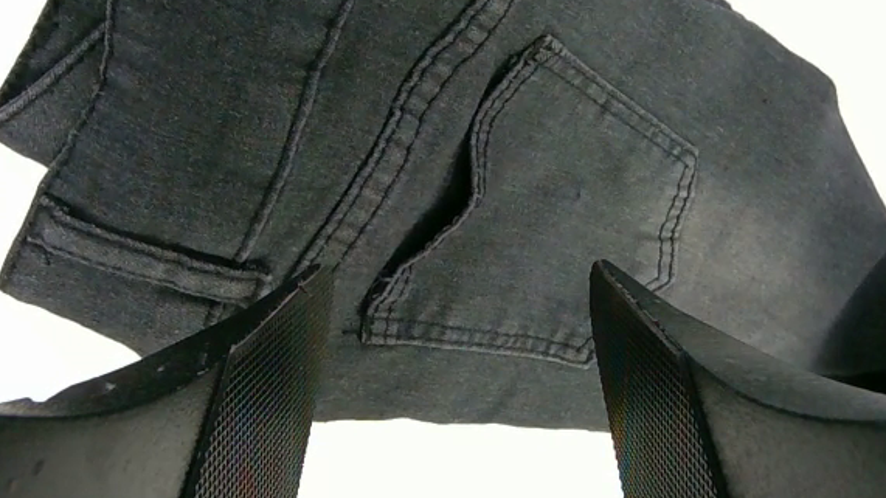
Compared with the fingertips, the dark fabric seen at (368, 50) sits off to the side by 2.3 cm to the left.
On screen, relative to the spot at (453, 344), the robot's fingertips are higher.
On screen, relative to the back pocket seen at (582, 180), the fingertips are lower.
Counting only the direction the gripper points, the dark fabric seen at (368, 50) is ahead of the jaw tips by 5.5 cm.
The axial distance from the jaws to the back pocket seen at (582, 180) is 8.6 cm.
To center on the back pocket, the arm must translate right.
